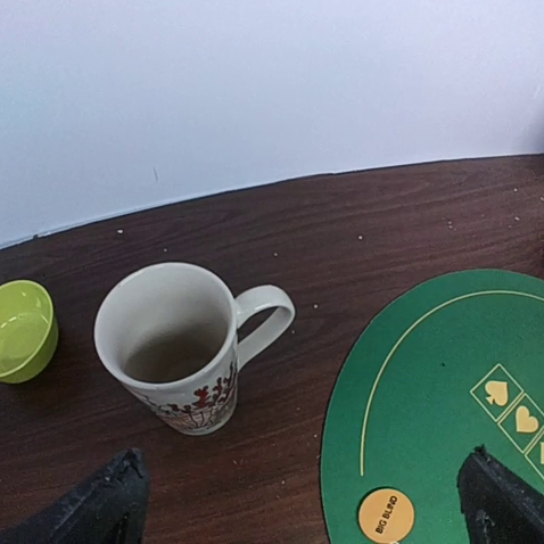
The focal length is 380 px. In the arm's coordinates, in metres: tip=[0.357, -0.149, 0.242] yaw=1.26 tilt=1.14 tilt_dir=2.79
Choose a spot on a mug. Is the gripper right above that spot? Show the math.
Mug: pixel (169, 322)
Where the gripper would land: (283, 527)
Offset right in the picture ≈ -0.093 m
Offset up in the picture ≈ 0.137 m
Picture right, in the arm's axes = (cos(yaw), sin(yaw)) = (cos(1.26), sin(1.26)) = (0.306, 0.952)
Picture up, in the arm's axes = (-sin(yaw), cos(yaw)) = (-0.952, 0.306)
Move = offset right · picture right + offset up · picture up = -0.093 · (0.306, 0.952) + 0.137 · (-0.952, 0.306) = (-0.159, -0.047) m
New position = tip + move = (0.357, -0.149) + (-0.159, -0.047) = (0.198, -0.196) m
Length of the move = √((-0.159)² + (-0.047)²) = 0.166 m
Lined up (within 0.02 m)? 0.166 ≥ 0.02, so no
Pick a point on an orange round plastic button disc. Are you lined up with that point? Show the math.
Orange round plastic button disc: pixel (386, 516)
Where the gripper would land: (283, 527)
Offset right in the picture ≈ 0.086 m
Offset up in the picture ≈ 0.008 m
Picture right, in the arm's axes = (cos(yaw), sin(yaw)) = (cos(1.26), sin(1.26)) = (0.306, 0.952)
Picture up, in the arm's axes = (-sin(yaw), cos(yaw)) = (-0.952, 0.306)
Move = offset right · picture right + offset up · picture up = 0.086 · (0.306, 0.952) + 0.008 · (-0.952, 0.306) = (0.019, 0.084) m
New position = tip + move = (0.357, -0.149) + (0.019, 0.084) = (0.376, -0.065) m
Length of the move = √(0.019² + 0.084²) = 0.086 m
Lined up (within 0.02 m)? 0.086 ≥ 0.02, so no
